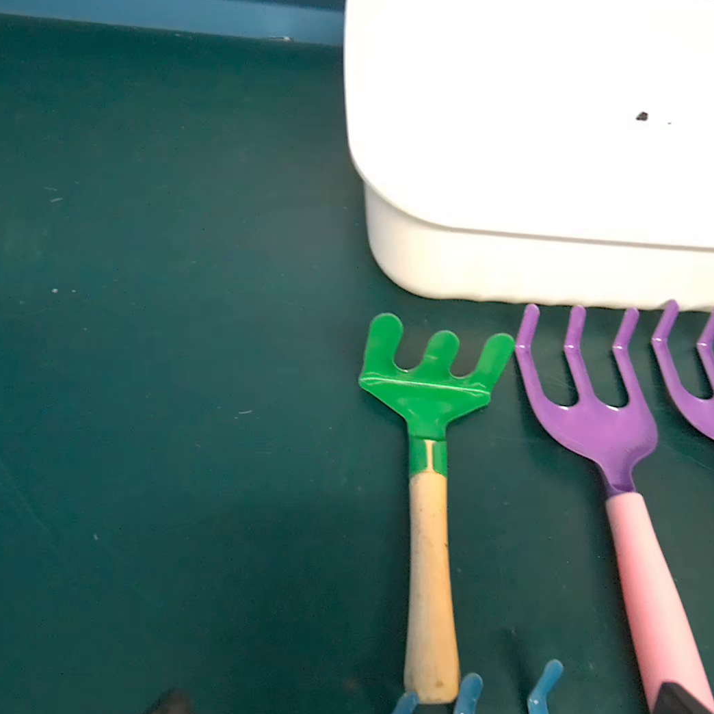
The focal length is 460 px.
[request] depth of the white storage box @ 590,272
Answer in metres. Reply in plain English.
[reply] The camera is separated from the white storage box @ 590,272 by 0.237 metres.
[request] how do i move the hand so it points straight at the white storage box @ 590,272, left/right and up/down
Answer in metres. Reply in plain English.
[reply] In the wrist camera view, aligning the jaws with the white storage box @ 590,272 takes a move of 0.086 metres to the right and 0.043 metres up.
